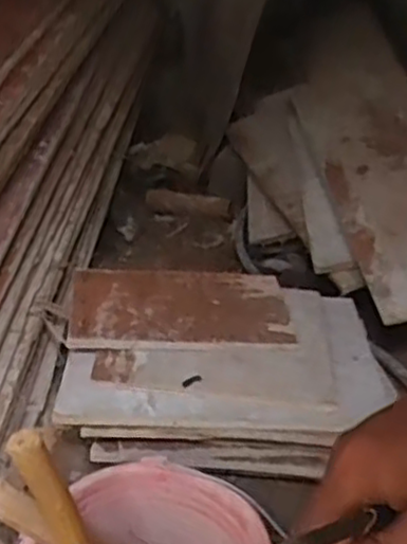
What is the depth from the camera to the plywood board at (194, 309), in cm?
107.9
